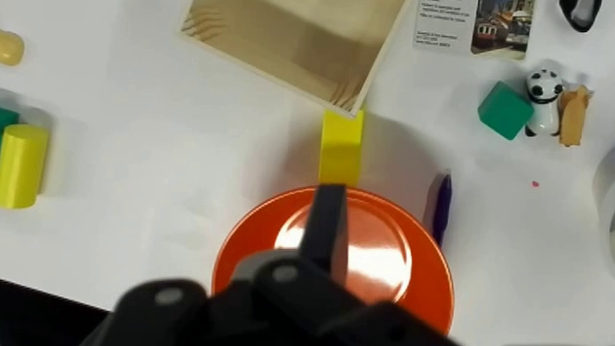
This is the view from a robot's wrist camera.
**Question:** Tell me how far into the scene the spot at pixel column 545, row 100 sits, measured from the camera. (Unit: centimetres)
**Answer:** 46.2

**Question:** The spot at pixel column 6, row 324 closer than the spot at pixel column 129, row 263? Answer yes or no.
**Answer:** no

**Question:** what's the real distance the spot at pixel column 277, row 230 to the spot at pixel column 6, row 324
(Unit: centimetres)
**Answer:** 112.0

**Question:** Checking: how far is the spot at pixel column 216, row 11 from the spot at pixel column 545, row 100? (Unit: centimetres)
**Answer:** 24.8

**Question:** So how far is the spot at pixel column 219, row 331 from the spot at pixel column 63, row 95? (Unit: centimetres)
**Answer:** 46.8

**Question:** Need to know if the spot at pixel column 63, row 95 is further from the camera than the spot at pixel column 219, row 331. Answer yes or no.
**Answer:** yes

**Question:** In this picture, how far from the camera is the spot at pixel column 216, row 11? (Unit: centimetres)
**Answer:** 47.3

